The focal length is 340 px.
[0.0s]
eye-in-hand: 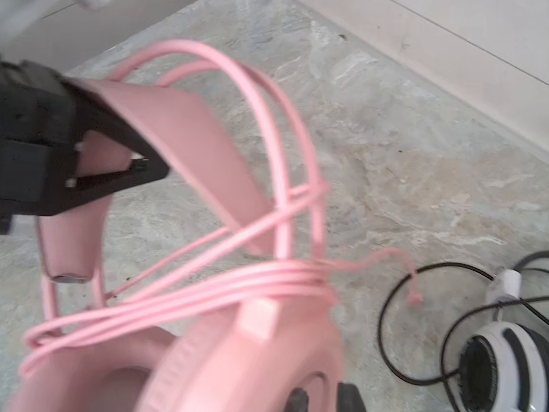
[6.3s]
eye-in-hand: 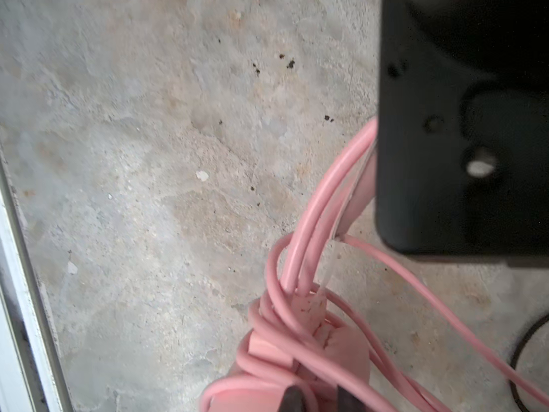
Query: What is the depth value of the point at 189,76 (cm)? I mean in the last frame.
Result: About 26.2 centimeters
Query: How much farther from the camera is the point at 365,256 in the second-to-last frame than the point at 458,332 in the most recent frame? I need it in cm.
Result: 14.6 centimeters
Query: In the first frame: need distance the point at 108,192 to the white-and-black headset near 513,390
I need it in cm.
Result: About 32.8 centimeters
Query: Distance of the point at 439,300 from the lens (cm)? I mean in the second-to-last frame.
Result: About 36.4 centimeters
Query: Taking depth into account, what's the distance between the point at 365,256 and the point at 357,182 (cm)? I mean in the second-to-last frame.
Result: About 10.1 centimeters
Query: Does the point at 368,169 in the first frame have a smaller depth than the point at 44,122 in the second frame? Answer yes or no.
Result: No
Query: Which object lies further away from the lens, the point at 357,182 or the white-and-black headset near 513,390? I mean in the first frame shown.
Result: The point at 357,182
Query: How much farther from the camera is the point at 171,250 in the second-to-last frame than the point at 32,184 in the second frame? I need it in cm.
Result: 15.8 centimeters
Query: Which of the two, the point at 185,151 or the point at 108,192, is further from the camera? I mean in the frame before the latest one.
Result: The point at 108,192
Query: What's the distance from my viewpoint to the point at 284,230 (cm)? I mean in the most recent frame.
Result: About 25.8 centimeters
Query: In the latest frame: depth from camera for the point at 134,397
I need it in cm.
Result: About 26.3 centimeters
